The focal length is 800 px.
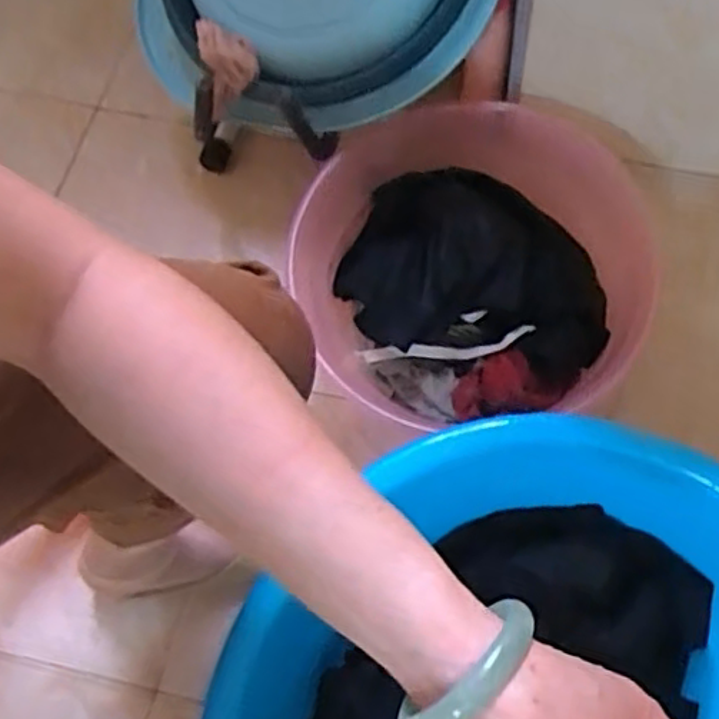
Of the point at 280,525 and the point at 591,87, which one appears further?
the point at 591,87

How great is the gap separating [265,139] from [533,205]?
336mm

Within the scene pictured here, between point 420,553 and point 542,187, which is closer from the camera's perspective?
point 420,553

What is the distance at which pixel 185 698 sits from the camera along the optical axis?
0.763 m

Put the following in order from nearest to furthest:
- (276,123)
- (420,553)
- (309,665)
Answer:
(420,553), (309,665), (276,123)

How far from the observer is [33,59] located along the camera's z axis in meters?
1.035

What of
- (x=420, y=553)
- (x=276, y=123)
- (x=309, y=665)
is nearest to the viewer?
(x=420, y=553)

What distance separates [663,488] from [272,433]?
16.16 inches

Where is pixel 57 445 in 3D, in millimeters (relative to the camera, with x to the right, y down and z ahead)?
(-144, 40, 408)

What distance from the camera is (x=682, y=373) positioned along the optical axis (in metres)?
0.783

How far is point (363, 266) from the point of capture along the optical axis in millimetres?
809

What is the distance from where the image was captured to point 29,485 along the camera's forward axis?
419 millimetres

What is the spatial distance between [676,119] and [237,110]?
1.473 ft

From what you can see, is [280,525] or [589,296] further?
[589,296]

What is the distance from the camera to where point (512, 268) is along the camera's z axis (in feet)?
2.447

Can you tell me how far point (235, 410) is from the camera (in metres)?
0.330

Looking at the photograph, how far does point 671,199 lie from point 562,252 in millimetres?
179

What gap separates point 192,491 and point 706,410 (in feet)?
1.999

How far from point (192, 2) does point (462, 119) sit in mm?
290

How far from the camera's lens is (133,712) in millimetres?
763

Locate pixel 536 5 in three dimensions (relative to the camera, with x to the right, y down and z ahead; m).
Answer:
(0.167, -0.335, 0.722)

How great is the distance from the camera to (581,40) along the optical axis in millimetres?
739

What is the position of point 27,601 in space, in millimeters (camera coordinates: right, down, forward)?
(-307, 223, 807)
